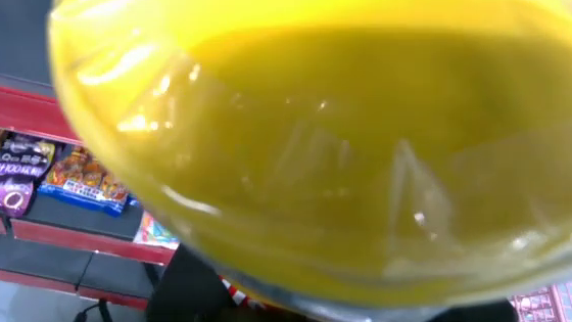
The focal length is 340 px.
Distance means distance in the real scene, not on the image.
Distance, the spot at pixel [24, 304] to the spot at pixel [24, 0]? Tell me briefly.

Best guess: 97.5 cm.

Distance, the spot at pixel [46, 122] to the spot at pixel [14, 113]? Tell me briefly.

Best guess: 2.7 cm.

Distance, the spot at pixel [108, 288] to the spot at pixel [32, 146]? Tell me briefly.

Best guess: 46.7 cm.

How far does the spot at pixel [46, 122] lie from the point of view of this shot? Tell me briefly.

29.0 cm from the camera.

